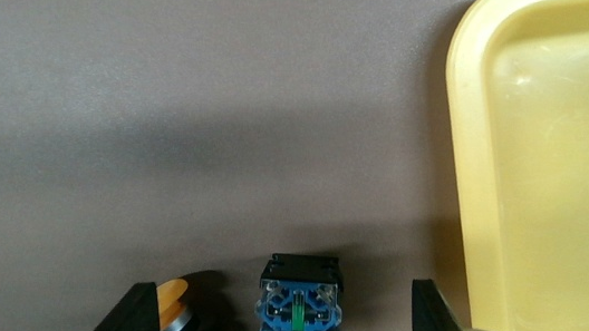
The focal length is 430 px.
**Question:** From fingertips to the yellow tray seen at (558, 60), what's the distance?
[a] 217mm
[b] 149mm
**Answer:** b

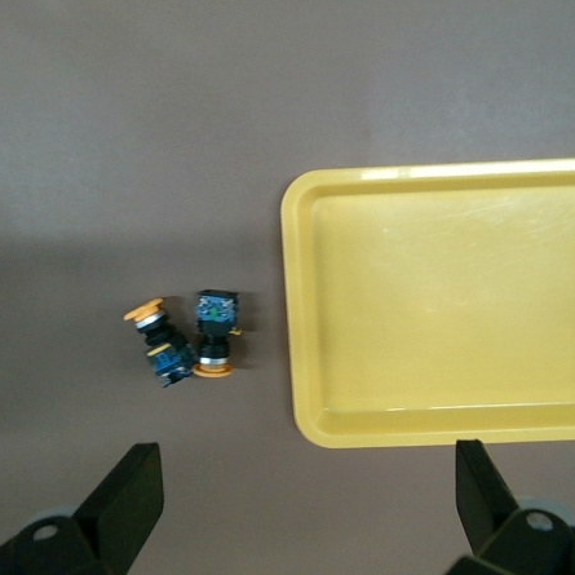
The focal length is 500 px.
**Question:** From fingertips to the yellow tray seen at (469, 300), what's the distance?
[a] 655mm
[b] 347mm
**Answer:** b

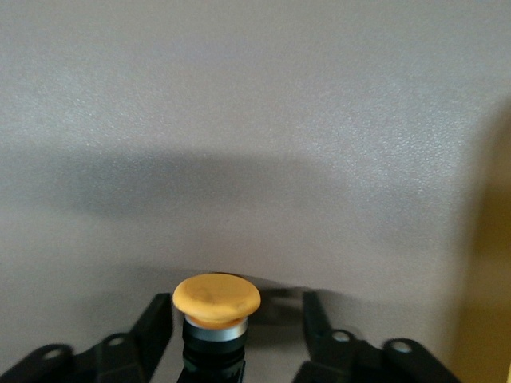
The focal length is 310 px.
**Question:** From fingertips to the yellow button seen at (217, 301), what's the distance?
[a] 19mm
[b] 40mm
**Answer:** b

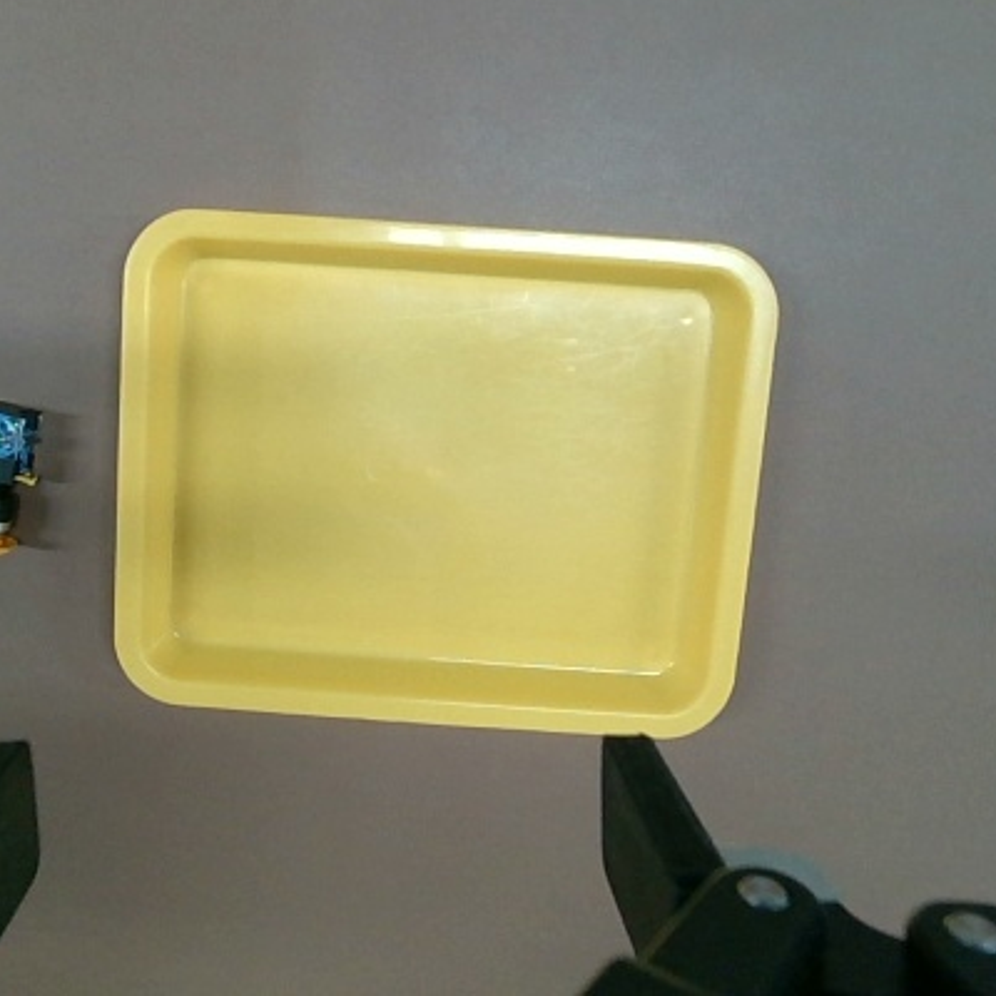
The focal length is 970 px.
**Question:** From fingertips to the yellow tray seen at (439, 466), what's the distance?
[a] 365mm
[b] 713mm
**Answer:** a

